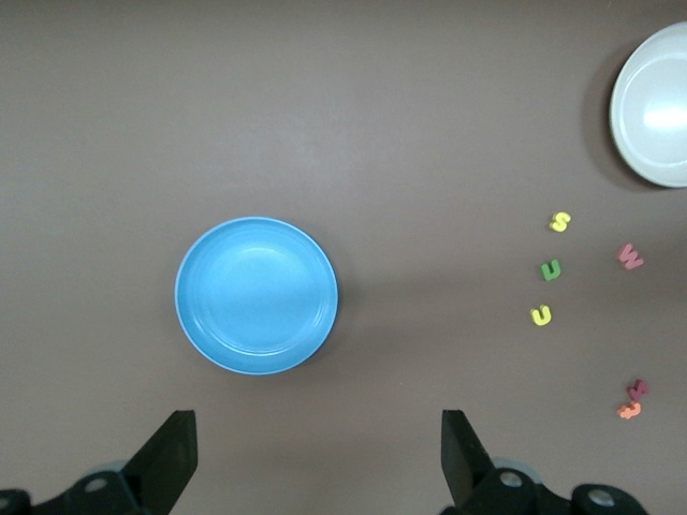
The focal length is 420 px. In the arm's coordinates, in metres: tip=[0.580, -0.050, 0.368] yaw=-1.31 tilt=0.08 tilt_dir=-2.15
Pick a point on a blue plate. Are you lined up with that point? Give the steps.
Blue plate: pixel (256, 292)
Spot straight below the gripper: (322, 269)
Gap right in the picture ≈ -0.085 m
Gap up in the picture ≈ -0.028 m
Picture right, in the arm's axes = (cos(yaw), sin(yaw)) = (cos(-1.31), sin(-1.31)) = (0.258, -0.966)
Picture up, in the arm's axes = (-sin(yaw), cos(yaw)) = (0.966, 0.258)
Move = gap right · picture right + gap up · picture up = -0.085 · (0.258, -0.966) + (-0.028) · (0.966, 0.258) = (-0.049, 0.075) m
Target = tip + move = (0.580, -0.050) + (-0.049, 0.075) = (0.531, 0.025) m
Distance to move = √((-0.049)² + 0.075²) = 0.090 m
Lined up (within 0.02 m)? 0.090 ≥ 0.02, so no
